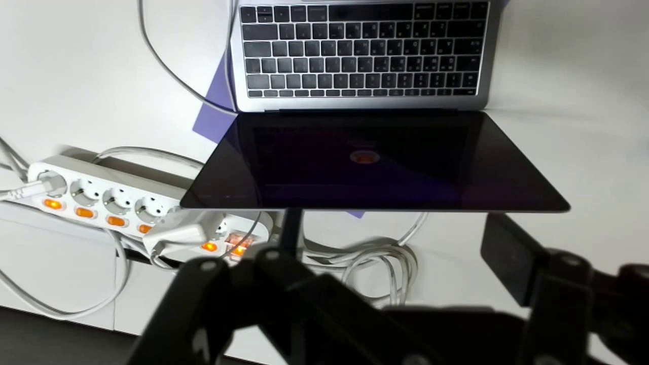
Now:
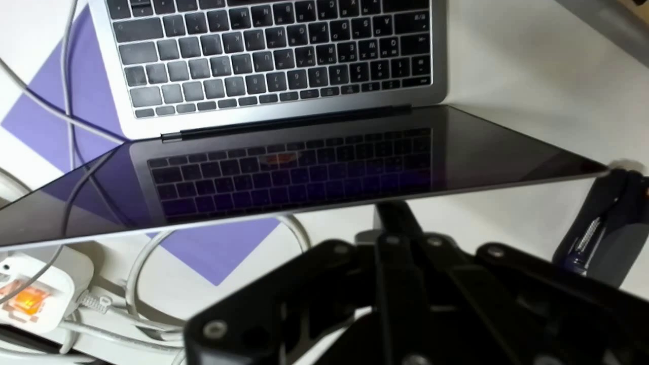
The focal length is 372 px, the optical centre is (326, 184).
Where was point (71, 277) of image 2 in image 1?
[266, 228]
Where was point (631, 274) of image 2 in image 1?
out of view
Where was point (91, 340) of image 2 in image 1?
hidden
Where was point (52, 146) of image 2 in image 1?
hidden
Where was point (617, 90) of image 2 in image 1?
out of view
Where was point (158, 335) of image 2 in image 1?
[326, 261]
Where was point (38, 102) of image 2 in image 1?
[215, 106]
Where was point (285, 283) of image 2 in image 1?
on the gripper
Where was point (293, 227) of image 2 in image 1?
hidden
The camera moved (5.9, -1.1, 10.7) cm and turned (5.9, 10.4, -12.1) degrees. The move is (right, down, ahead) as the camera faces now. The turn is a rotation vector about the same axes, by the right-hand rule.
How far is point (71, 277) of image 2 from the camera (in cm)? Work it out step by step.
Match in image 1: (266, 228)
Lens distortion: small
Corrected for the turn = (266, 228) rotated by (-5.9, -10.4, 12.1) degrees = (180, 248)
Shift in x = 180 − 71 = 109 px
Pixels from centre = 180 − 326 = -146 px
Depth = (focal length × move right − pixels from centre × move ahead) / shift = (372 × 5.9 − (-146) × 10.7) / 109 = (2194.8 − (-1562.2)) / 109 = 3757 / 109 = 34.5 cm
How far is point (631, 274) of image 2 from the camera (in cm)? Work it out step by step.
Match in image 1: out of view, so can't triangulate
Estimated depth ≈ 43.3 cm
